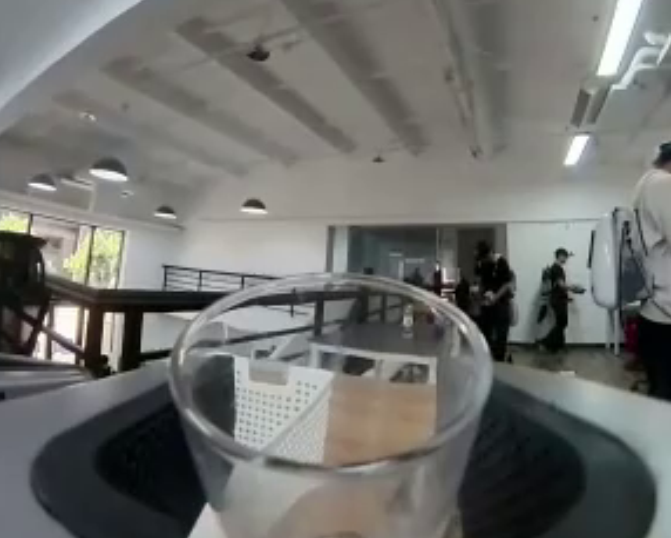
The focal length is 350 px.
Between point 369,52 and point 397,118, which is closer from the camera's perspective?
point 369,52

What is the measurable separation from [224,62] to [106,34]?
273.0cm

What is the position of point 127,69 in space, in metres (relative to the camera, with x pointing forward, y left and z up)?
(3.820, 2.810, 2.526)

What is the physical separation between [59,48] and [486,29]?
3.480 metres

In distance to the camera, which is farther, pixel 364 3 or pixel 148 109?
pixel 148 109

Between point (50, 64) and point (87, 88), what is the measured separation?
11.608 ft

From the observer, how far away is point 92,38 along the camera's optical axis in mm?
1293

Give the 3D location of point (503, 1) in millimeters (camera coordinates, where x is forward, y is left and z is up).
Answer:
(2296, -1463, 2202)

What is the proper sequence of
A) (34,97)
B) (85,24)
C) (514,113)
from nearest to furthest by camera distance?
(85,24), (34,97), (514,113)

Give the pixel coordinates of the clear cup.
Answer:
(329, 466)

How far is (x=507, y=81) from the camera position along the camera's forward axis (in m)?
3.509

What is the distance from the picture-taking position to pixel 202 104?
16.188 feet

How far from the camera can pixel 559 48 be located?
9.057 feet

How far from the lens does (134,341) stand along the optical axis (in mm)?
1216

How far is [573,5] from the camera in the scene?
2153 mm

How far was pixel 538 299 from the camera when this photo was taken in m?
5.218

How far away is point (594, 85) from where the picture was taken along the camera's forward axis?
7.943 feet

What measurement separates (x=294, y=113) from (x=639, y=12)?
4.399 m
